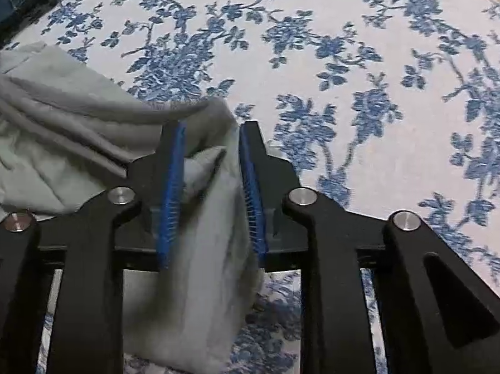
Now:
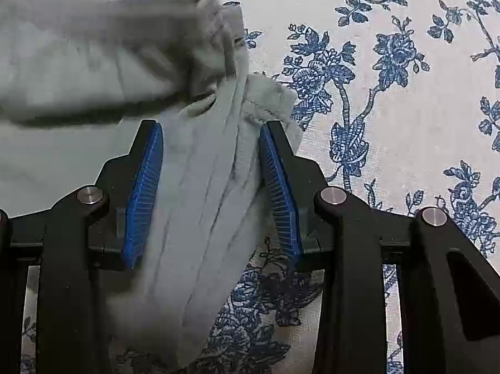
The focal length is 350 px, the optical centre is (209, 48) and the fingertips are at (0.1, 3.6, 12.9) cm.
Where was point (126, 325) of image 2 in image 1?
[160, 347]
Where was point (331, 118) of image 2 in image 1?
[317, 172]
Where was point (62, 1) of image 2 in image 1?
[79, 95]
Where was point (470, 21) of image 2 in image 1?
[442, 64]
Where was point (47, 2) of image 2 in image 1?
[66, 96]
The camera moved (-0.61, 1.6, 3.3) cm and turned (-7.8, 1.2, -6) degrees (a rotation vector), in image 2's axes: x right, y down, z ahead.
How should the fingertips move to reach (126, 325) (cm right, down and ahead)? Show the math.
In image 1: (160, 347)
Lens distortion: too large to triangulate
Estimated depth ≈ 8.3 cm
Right of the camera ≈ -2.7 cm
Down from the camera ≈ 8.9 cm
From the fingertips = (right, down, depth) - fingertips = (-2.7, 8.9, 8.3) - (0.1, 3.6, 12.9) = (-2.8, 5.3, -4.6) cm
Between the fingers? no
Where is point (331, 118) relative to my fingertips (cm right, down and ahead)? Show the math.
In image 1: (317, 172)
Lens distortion: noticeable, but triangulation still works here
With the camera's turn undone = (317, 172) rotated by (7.8, -1.2, 6) degrees = (294, 130)
Shift in x = 294 - 331 = -37 px
Pixels from centre = 294 - 209 = 85 px
Depth = (focal length · move right - pixels from centre · move ahead) / shift = (350 · (-0.61) - 85 · 3.3) / (-37) = (-213.5 - 280.5) / (-37) = -494 / (-37) = 13.4 cm
Right of the camera ≈ 5.0 cm
Down from the camera ≈ 2.9 cm
From the fingertips = (right, down, depth) - fingertips = (5.0, 2.9, 13.4) - (0.1, 3.6, 12.9) = (4.9, -0.7, 0.5) cm
Between the fingers? maybe
